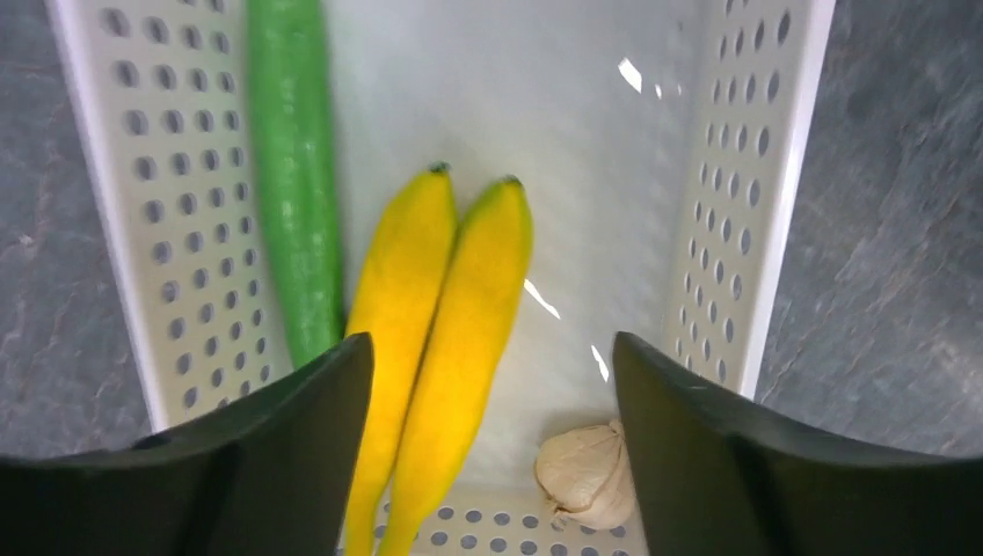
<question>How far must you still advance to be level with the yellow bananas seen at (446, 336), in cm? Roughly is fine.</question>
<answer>The yellow bananas seen at (446, 336): 3 cm.</answer>
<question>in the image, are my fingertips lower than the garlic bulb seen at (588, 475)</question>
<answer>No.</answer>
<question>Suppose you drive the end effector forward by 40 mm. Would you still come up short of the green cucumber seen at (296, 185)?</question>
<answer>yes</answer>
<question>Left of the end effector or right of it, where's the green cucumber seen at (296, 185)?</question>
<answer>Going by the photo, left.</answer>
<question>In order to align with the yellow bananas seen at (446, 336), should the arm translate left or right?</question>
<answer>That's left.</answer>
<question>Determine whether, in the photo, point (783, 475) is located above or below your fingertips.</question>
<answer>In the photo, point (783, 475) is below the fingertips.</answer>
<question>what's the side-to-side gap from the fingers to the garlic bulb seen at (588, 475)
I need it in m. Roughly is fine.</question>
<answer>Best guess: 0.04 m to the right.</answer>
